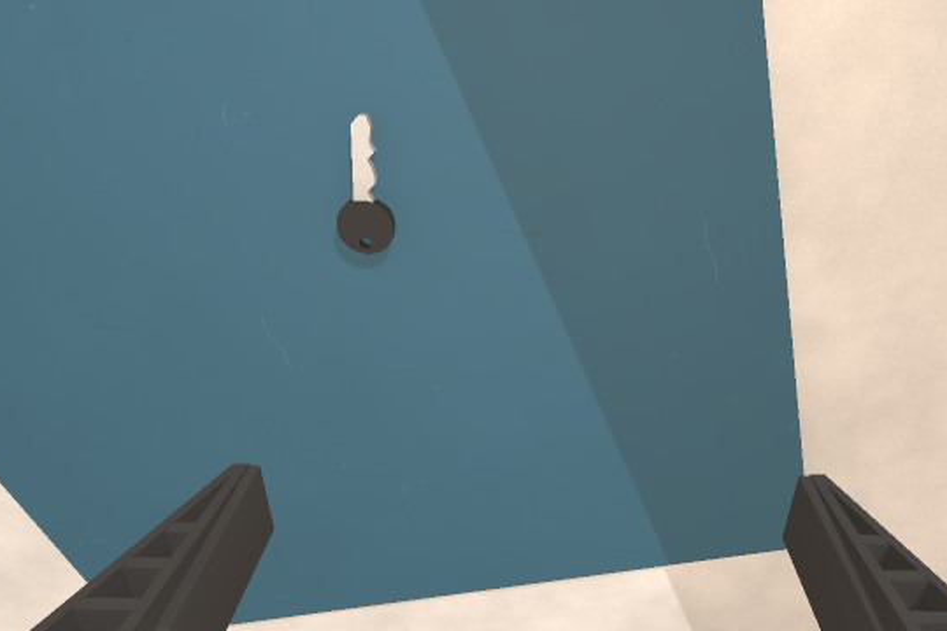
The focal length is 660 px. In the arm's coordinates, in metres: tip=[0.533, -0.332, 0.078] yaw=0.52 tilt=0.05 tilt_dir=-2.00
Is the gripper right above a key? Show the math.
Key: pixel (363, 205)
Where the gripper would land: (550, 246)
Offset right in the picture ≈ -0.058 m
Offset up in the picture ≈ 0.013 m
Picture right, in the arm's axes = (cos(yaw), sin(yaw)) = (cos(0.52), sin(0.52)) = (0.868, 0.497)
Picture up, in the arm's axes = (-sin(yaw), cos(yaw)) = (-0.497, 0.868)
Move = offset right · picture right + offset up · picture up = -0.058 · (0.868, 0.497) + 0.013 · (-0.497, 0.868) = (-0.057, -0.018) m
Target = tip + move = (0.533, -0.332) + (-0.057, -0.018) = (0.476, -0.350) m
Distance to move = √((-0.057)² + (-0.018)²) = 0.060 m
Lined up (within 0.02 m)? 0.060 ≥ 0.02, so no
